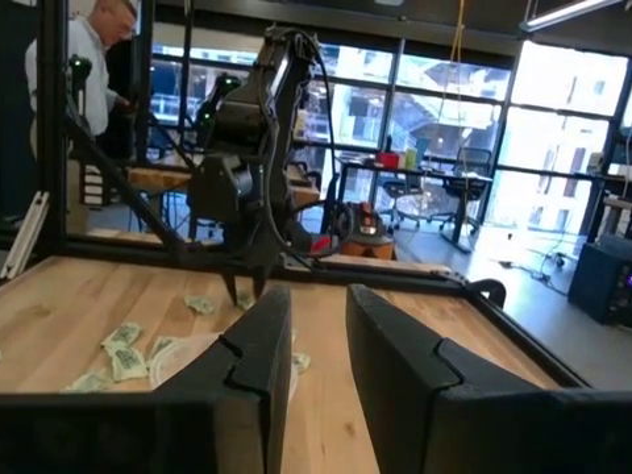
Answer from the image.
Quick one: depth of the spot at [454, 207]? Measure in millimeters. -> around 4481 millimeters
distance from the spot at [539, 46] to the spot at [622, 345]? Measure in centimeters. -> around 294.6 centimeters
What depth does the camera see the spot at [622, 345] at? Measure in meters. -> around 2.766 meters
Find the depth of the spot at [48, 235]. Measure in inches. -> around 26.7 inches
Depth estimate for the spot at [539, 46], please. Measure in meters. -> around 4.279 meters
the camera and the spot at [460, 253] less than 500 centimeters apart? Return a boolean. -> true
